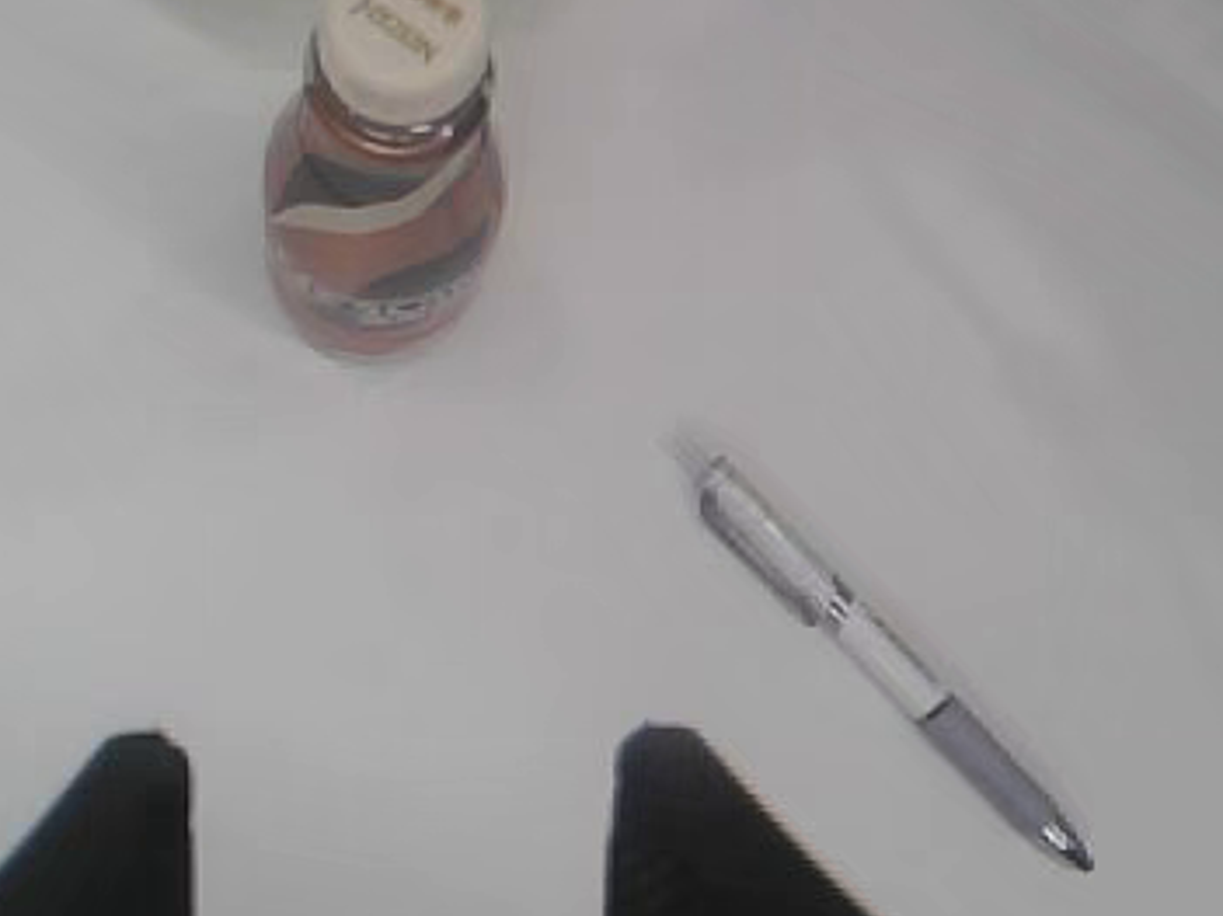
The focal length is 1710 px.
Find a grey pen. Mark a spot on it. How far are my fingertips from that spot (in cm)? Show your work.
Where the fingertips would meet: at (404, 854), depth ≈ 12.0 cm
Grey pen: at (736, 513), depth ≈ 45.5 cm
Forward = object depth - fingertip depth = 45.5 - 12.0 = 33.5 cm
Right of the fingertips ≈ 9.5 cm
Down from the fingertips ≈ -0.2 cm
Straight-line distance = √(forward² + right² + down²) = √(33.5² + 9.5² + (-0.2)²) = 34.8 cm
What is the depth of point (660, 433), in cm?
46.3
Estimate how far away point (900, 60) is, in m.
0.488
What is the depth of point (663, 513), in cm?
45.8
